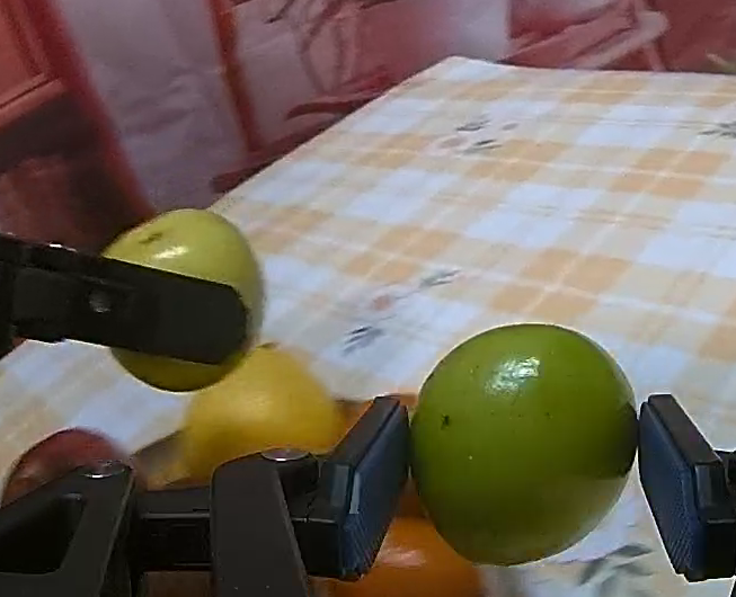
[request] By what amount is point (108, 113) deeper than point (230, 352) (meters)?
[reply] By about 0.540 metres.
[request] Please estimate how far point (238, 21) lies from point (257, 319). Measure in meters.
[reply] 0.568 metres
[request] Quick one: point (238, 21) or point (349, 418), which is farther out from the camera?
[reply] point (238, 21)
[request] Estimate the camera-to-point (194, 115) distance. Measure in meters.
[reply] Roughly 0.750 metres from the viewpoint.
